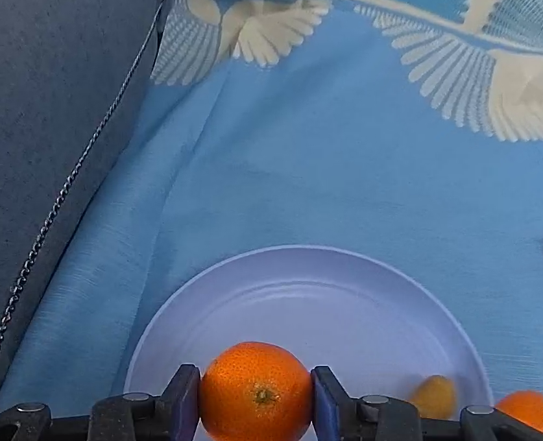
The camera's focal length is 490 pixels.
**What's the depth to the spot at x=202, y=353?**
Estimated at 23.8 centimeters.

**I'd like the distance from the camera to the spot at x=189, y=331.**
24.2 centimeters from the camera.

**Find the depth of the spot at x=34, y=198.**
Roughly 23.7 centimeters.

**Tell me the distance between the camera and the spot at x=433, y=329.**
25.6 centimeters.

**For this image, determine the depth of the spot at x=155, y=230.**
The depth is 28.9 centimeters.

**Estimate the camera's range to the spot at x=219, y=343.**
I'd say 24.5 centimeters.

**Tell me the distance between the spot at x=34, y=198 and the spot at x=189, y=331.**
approx 10.9 centimeters

**The spot at x=48, y=139 — depth?**
Maybe 24.4 centimeters.

